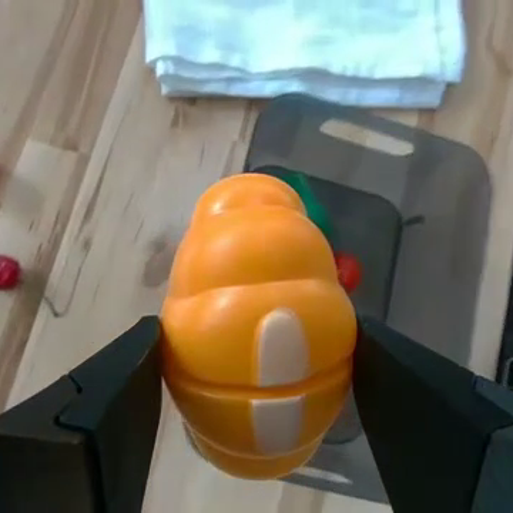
how long is the thing, the orange fruit at pixel (260, 342)
(Unit: centimetres) -> 6.7 cm
To grasp the orange fruit at pixel (260, 342), what opening width is needed in centimetres? -> 3.9 cm
